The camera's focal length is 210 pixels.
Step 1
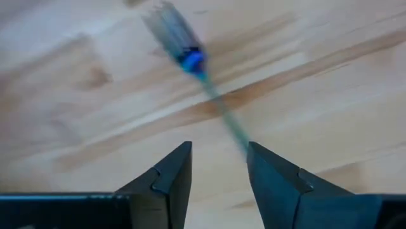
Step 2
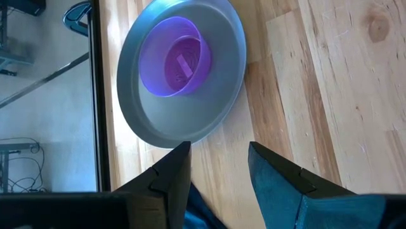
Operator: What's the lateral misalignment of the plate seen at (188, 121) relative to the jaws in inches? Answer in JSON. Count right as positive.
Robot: {"right_in": -1.4}
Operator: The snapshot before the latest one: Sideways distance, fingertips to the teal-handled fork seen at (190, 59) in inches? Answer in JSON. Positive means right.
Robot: {"right_in": -0.8}
